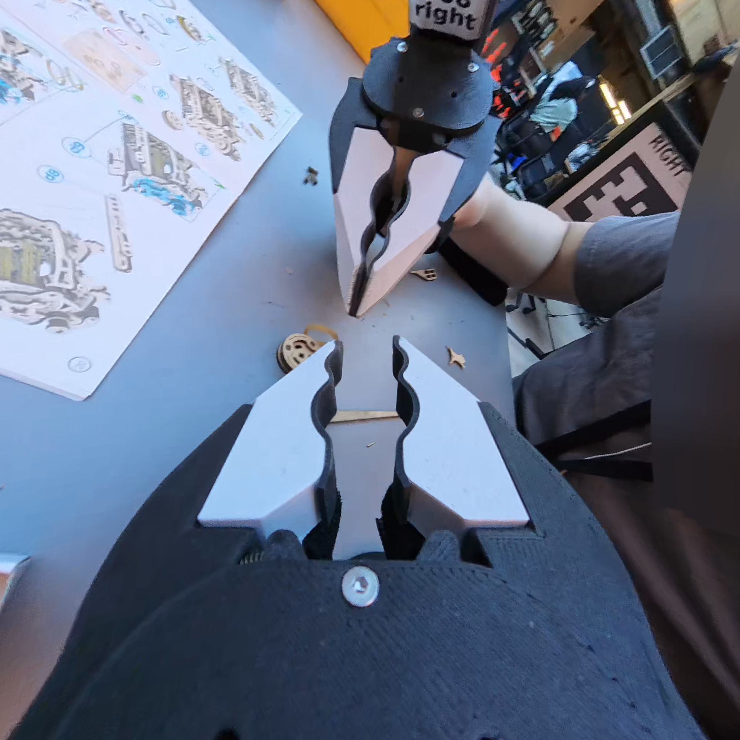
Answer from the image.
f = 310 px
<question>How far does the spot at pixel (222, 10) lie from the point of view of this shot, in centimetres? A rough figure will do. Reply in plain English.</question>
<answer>The estimated depth of the spot at pixel (222, 10) from the camera is 27 cm.</answer>
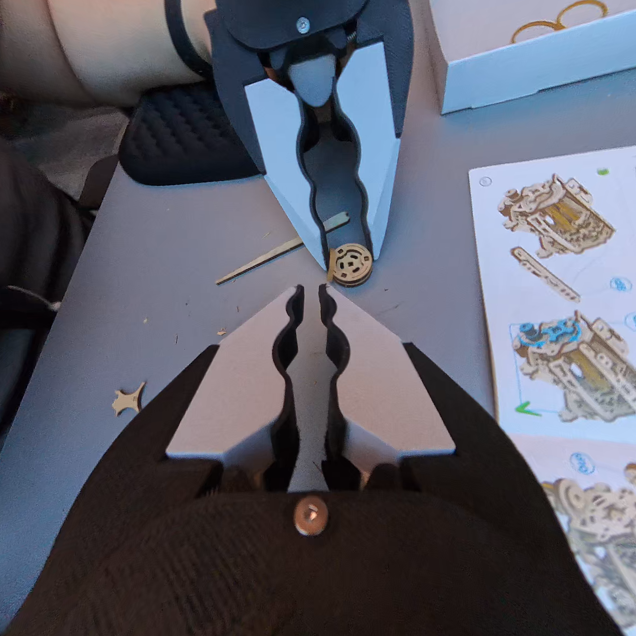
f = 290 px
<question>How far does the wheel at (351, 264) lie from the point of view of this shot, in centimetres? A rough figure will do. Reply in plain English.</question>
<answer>The estimated depth of the wheel at (351, 264) from the camera is 18 cm.</answer>
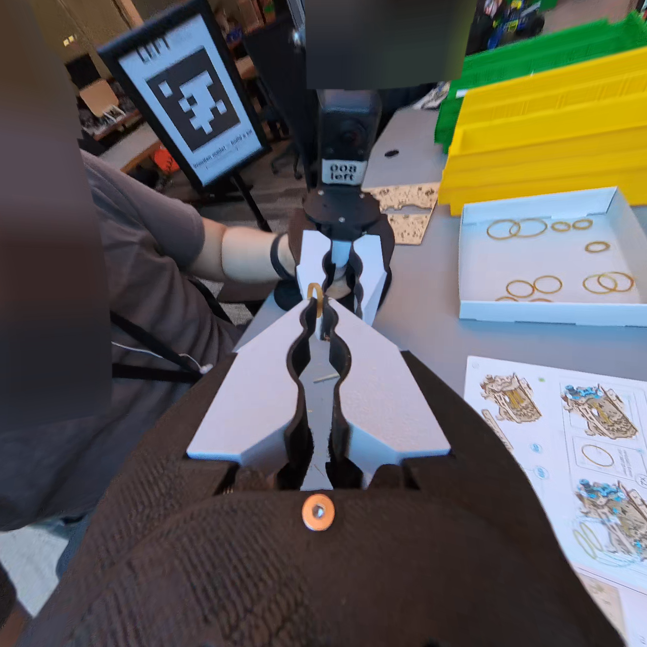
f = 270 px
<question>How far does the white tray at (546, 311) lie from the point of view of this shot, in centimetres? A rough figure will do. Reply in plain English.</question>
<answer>The estimated depth of the white tray at (546, 311) from the camera is 28 cm.</answer>
